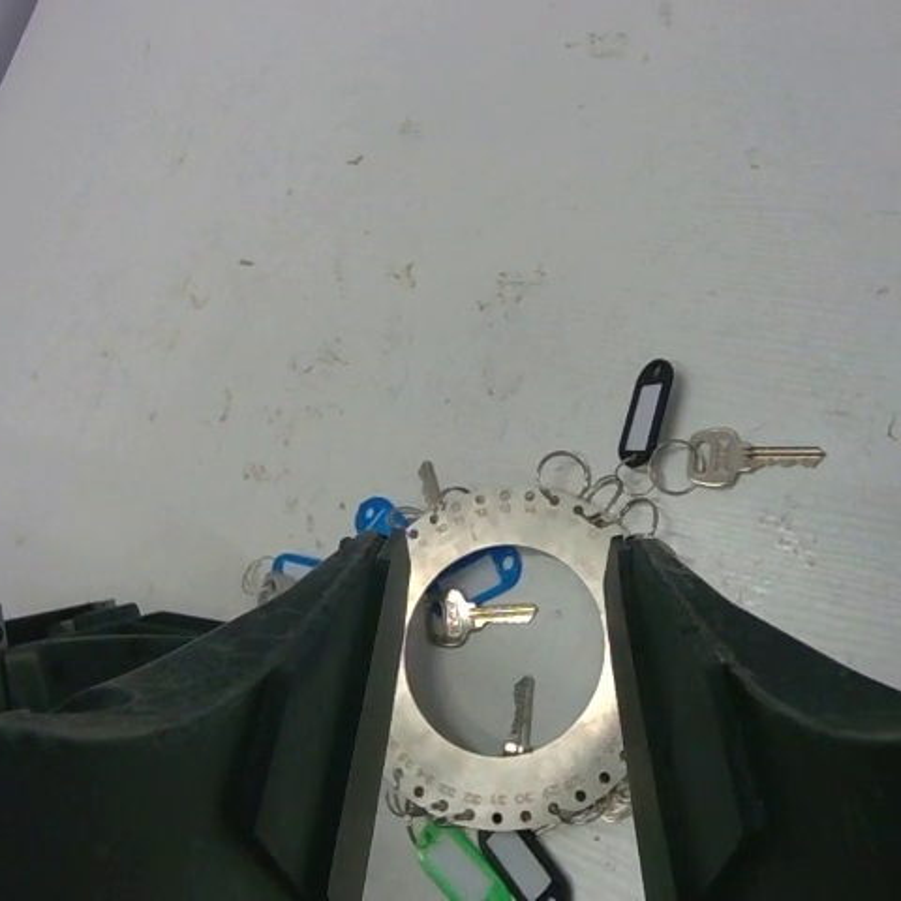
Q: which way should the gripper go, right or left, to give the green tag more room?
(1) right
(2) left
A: 1
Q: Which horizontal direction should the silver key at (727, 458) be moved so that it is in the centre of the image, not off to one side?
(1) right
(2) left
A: 2
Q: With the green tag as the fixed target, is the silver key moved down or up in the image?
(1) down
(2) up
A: 1
